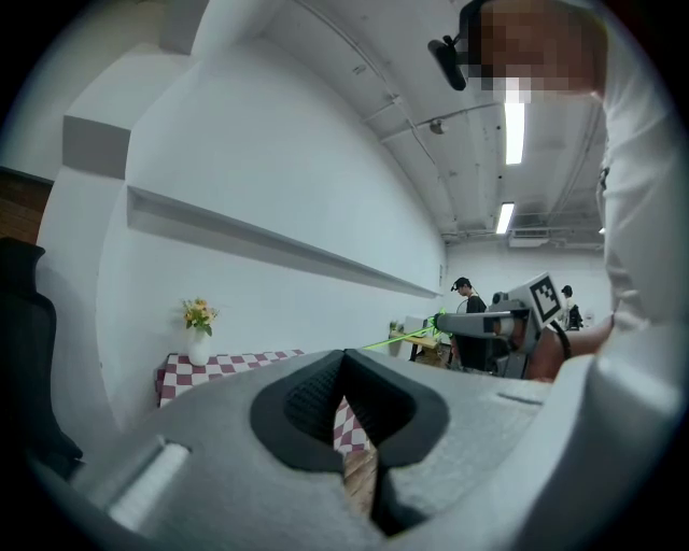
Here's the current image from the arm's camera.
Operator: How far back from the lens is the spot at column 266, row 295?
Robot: 0.942 metres.
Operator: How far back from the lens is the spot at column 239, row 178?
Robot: 0.657 metres.
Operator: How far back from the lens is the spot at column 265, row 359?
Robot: 0.835 metres.
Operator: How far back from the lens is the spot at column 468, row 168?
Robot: 2.035 metres.
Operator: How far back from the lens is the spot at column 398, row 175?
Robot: 2.051 metres.
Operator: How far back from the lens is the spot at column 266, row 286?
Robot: 0.944 metres.
